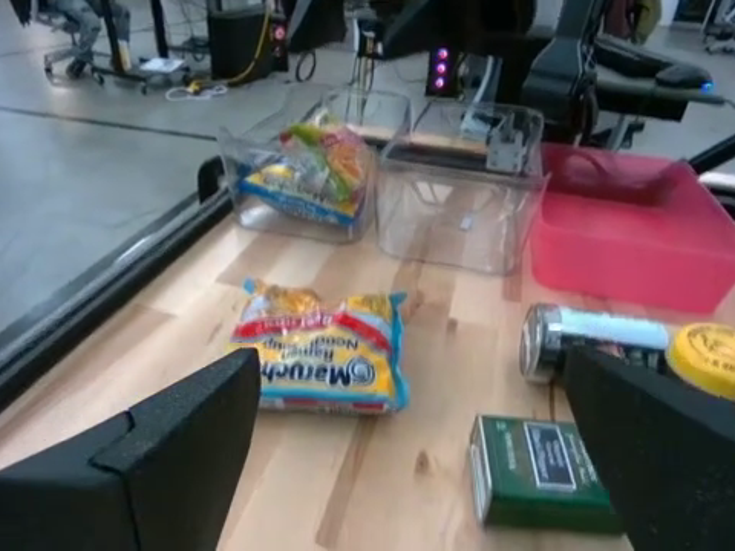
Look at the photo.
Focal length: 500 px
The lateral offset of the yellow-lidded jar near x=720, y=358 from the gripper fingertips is 16.4 centimeters to the right.
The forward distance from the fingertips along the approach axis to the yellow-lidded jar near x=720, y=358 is 12.0 centimeters.
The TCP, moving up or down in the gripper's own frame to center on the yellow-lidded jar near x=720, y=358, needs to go 6.5 centimeters down.
